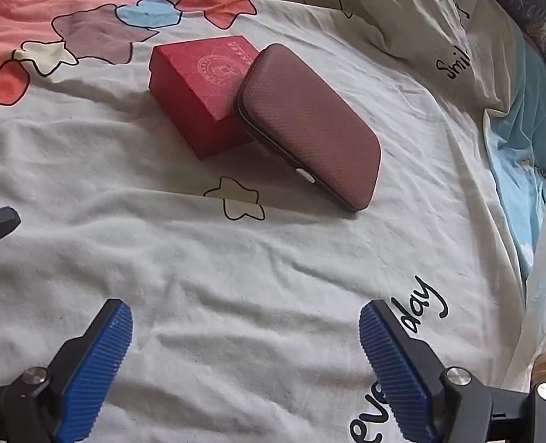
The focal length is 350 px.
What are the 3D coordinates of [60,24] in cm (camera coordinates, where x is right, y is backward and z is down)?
(-16.9, -20.9, -16.1)

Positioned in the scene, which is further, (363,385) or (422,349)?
(363,385)

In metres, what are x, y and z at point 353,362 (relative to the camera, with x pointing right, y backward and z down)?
(0.040, -0.157, 0.069)

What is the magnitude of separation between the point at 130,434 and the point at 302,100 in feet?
0.59

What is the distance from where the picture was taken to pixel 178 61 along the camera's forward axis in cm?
17.5

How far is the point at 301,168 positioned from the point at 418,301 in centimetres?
10.6

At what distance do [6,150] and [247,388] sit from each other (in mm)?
173

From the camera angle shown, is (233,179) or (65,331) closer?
(65,331)

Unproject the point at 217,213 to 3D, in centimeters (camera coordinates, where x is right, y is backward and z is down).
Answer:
(-2.8, -17.4, -0.4)

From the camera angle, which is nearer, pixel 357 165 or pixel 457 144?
pixel 357 165

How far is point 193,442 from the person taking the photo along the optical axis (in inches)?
4.56

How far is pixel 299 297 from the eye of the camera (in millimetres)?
165

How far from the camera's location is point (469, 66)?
0.34 metres

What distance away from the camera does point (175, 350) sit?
132mm

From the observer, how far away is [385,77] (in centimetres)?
32.8

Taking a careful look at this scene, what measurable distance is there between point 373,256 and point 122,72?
0.656ft

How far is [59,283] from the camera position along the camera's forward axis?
12.8 centimetres

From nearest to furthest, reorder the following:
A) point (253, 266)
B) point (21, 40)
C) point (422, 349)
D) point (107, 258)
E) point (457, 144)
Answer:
1. point (422, 349)
2. point (107, 258)
3. point (253, 266)
4. point (21, 40)
5. point (457, 144)

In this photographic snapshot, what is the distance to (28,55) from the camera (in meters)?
0.18

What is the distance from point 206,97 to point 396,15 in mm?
296

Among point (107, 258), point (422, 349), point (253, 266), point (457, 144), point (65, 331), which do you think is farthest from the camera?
point (457, 144)

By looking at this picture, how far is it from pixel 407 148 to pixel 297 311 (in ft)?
0.60

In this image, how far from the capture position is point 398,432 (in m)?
0.15
